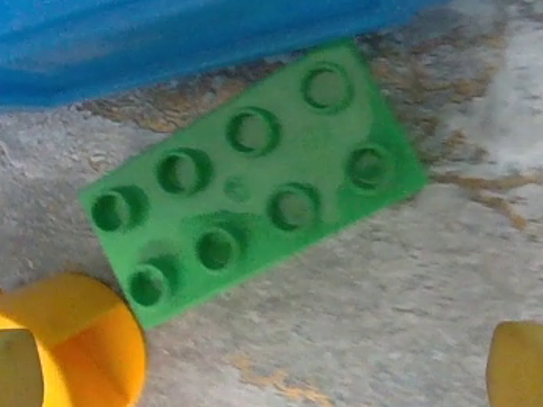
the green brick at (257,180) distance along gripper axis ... 3.0 cm.
